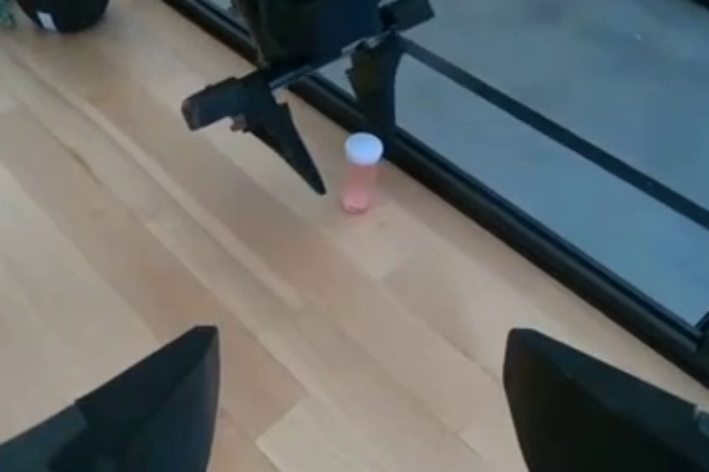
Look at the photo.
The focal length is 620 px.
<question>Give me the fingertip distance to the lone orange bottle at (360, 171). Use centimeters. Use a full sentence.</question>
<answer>The separation between the fingertips and the lone orange bottle at (360, 171) measures 34.8 cm.</answer>
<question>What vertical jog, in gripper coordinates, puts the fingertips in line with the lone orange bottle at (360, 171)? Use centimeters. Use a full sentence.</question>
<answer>The TCP, moving up or down in the end effector's frame to center on the lone orange bottle at (360, 171), needs to go 3.7 cm down.</answer>
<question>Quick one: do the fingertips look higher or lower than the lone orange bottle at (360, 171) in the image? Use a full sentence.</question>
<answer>In the image, the fingertips appear lower than the lone orange bottle at (360, 171).</answer>
